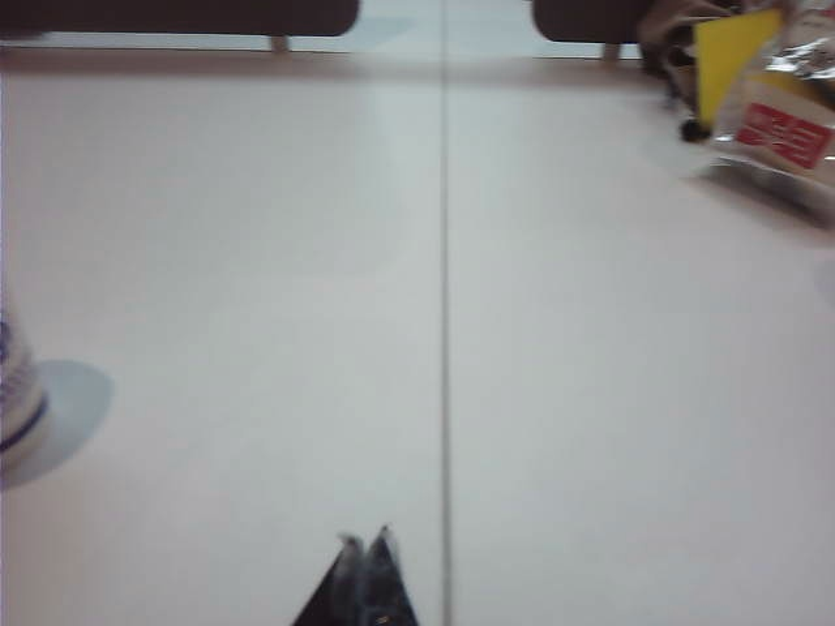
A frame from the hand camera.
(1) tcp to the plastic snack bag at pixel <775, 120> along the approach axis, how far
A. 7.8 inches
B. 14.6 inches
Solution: B. 14.6 inches
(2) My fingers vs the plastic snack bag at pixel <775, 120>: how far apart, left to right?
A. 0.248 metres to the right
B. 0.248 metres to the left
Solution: A. 0.248 metres to the right
